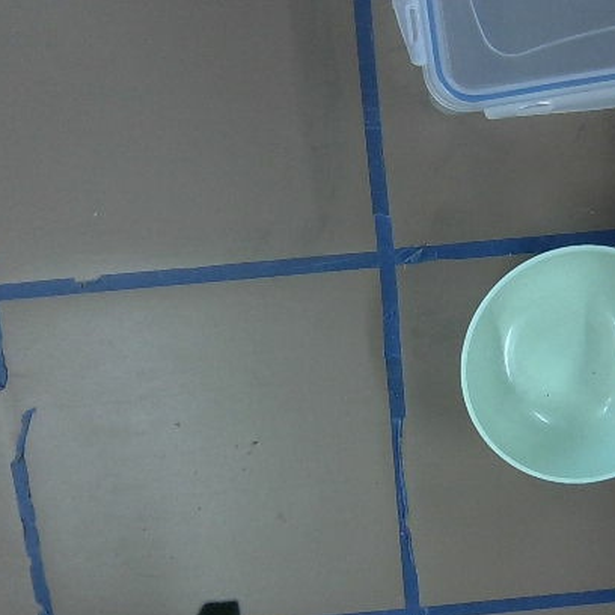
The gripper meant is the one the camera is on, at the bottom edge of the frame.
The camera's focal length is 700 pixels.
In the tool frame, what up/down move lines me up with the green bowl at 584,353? 0.031 meters up
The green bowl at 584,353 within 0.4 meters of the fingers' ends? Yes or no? Yes
